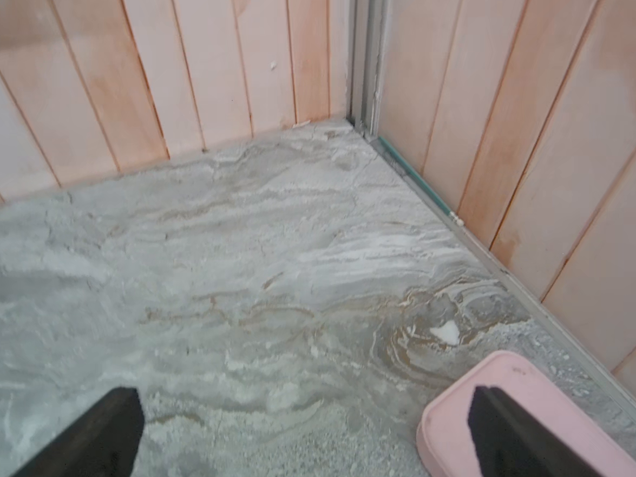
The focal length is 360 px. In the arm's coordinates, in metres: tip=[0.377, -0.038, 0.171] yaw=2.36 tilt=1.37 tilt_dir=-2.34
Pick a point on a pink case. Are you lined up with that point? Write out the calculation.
Pink case: pixel (445, 419)
Going straight down, the gripper lands: below the image
Gap right in the image ≈ 0.071 m
Gap up in the image ≈ 0.049 m
Image right, in the arm's axes = (cos(yaw), sin(yaw)) = (cos(2.36), sin(2.36)) = (-0.710, 0.704)
Image up, in the arm's axes = (-sin(yaw), cos(yaw)) = (-0.704, -0.710)
Move = gap right × image right + gap up × image up = 0.071 × (-0.710, 0.704) + 0.049 × (-0.704, -0.710) = (-0.085, 0.015) m
Goal = tip + move = (0.377, -0.038) + (-0.085, 0.015) = (0.292, -0.023) m
Length of the move = √((-0.085)² + 0.015²) = 0.086 m
Lined up (within 0.02 m)? 0.086 ≥ 0.02, so no
